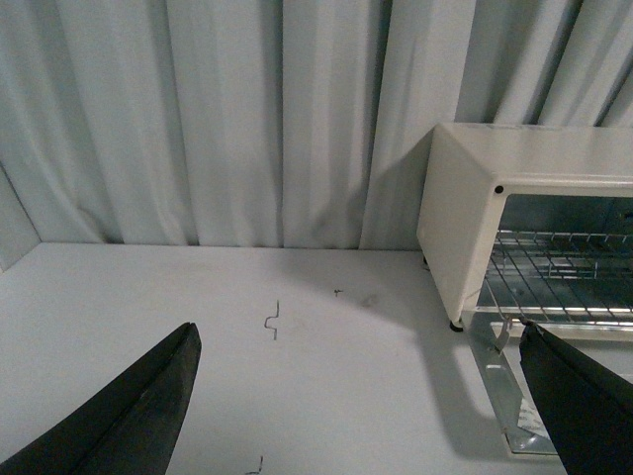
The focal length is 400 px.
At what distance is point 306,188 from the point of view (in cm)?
54.6

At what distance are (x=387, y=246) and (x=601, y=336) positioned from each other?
288mm

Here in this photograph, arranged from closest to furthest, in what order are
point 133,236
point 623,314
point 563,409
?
point 563,409
point 623,314
point 133,236

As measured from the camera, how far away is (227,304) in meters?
0.501

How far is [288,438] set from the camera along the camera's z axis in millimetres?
349

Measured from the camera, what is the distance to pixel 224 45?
443 mm

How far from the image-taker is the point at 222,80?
463mm

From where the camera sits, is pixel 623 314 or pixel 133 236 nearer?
pixel 623 314

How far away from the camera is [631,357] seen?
0.424 meters

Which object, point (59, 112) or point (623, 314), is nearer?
point (623, 314)

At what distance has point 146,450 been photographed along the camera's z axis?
0.076 metres

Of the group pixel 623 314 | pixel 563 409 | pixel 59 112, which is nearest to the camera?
pixel 563 409

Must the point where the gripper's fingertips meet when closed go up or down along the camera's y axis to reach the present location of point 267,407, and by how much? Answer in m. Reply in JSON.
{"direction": "down", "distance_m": 0.135}

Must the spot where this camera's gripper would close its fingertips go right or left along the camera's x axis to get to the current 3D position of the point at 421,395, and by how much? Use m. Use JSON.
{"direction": "right", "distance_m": 0.096}

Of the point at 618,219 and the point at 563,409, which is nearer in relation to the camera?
the point at 563,409

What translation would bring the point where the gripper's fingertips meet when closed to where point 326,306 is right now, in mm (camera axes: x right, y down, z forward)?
(5, 58, 399)

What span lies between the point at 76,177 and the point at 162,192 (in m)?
0.121

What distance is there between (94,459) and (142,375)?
18 mm

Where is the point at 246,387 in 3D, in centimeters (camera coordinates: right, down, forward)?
(-7.0, 14.5, 39.5)

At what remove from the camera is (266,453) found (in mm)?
337

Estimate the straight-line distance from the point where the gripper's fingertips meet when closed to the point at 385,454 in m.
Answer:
0.290

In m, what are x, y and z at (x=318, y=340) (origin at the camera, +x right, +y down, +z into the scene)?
(0.003, 0.111, 0.451)

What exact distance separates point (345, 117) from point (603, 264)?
389 mm

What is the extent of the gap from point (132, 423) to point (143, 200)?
53.5 centimetres

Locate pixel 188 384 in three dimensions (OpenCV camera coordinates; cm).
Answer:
(-3.0, 3.3, 9.3)

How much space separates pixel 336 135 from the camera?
1.661ft

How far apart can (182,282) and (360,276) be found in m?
0.244
